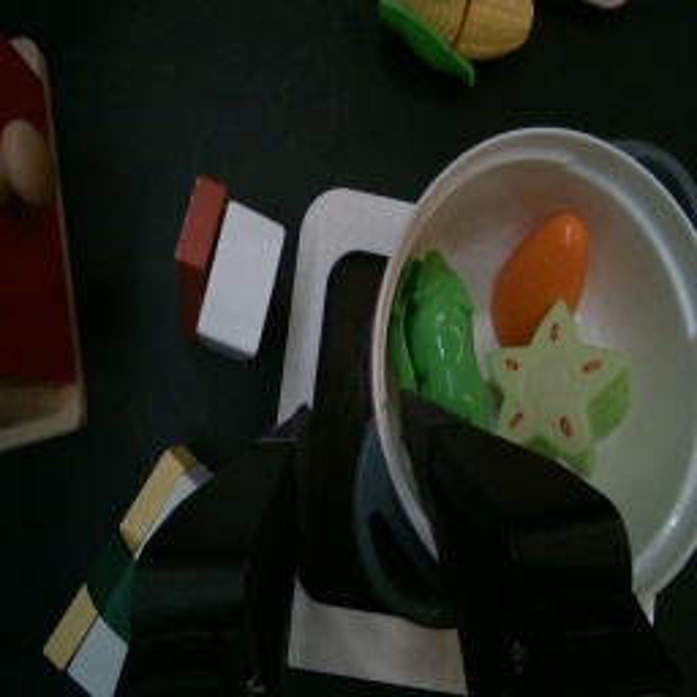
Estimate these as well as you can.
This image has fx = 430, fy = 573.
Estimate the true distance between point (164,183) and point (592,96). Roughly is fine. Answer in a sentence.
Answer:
The distance separating point (164,183) and point (592,96) is roughly 10 inches.
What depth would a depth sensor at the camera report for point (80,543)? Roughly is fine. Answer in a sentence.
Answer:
In this image, the depth of point (80,543) is roughly 8 inches.
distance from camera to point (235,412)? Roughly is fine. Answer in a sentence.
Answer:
In camera coordinates, point (235,412) has a depth of 8 inches.
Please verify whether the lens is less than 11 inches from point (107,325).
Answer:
Yes
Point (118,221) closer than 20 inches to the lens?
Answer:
Yes
